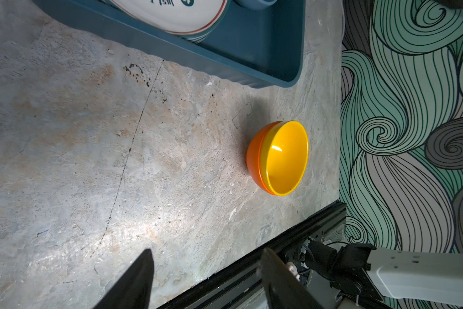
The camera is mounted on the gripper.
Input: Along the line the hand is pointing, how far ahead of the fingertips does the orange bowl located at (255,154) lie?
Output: 178 mm.
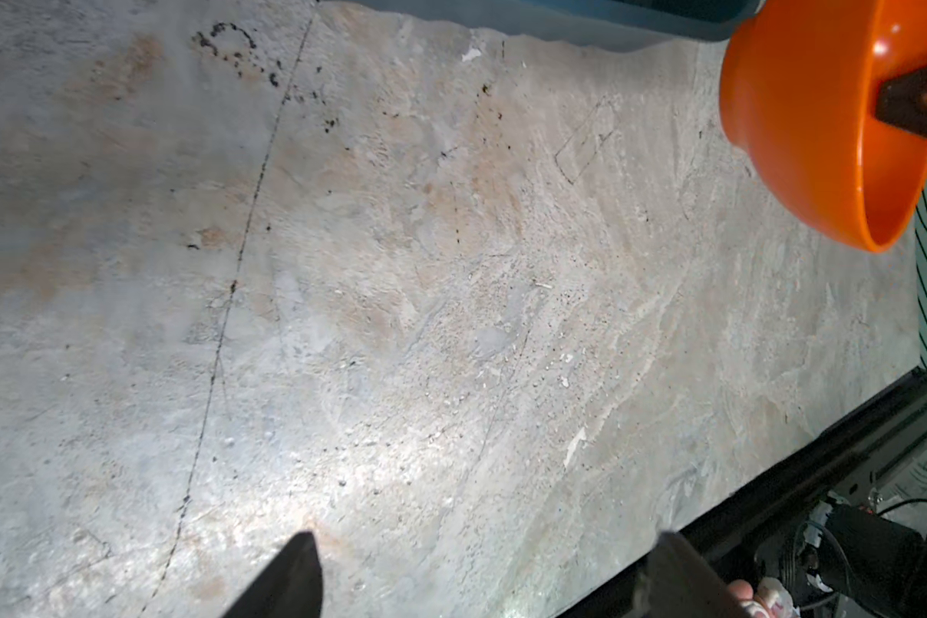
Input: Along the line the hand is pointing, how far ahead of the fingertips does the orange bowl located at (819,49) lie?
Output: 104 mm.
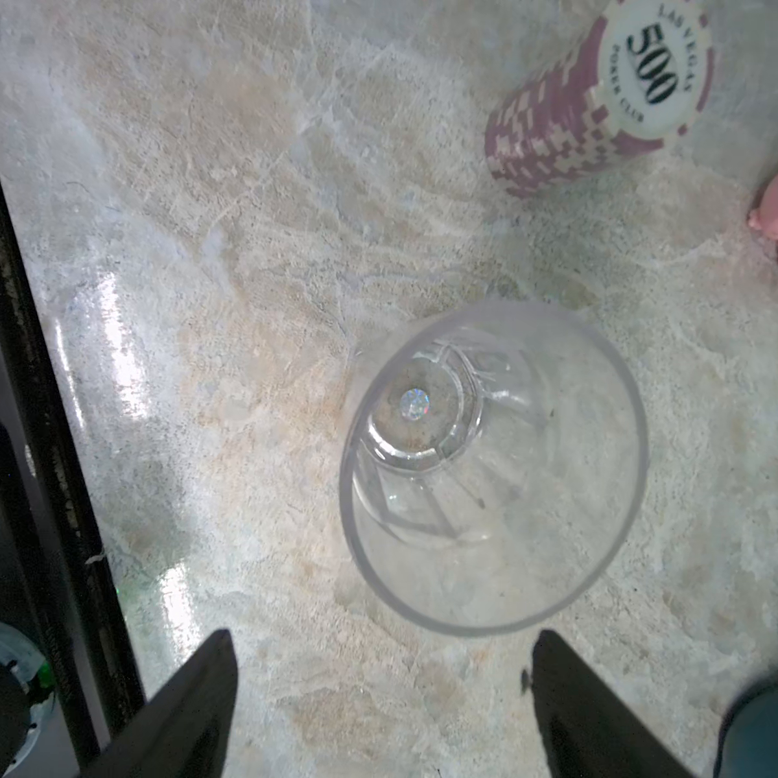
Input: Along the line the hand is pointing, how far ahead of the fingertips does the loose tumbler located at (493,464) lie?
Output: 113 mm.
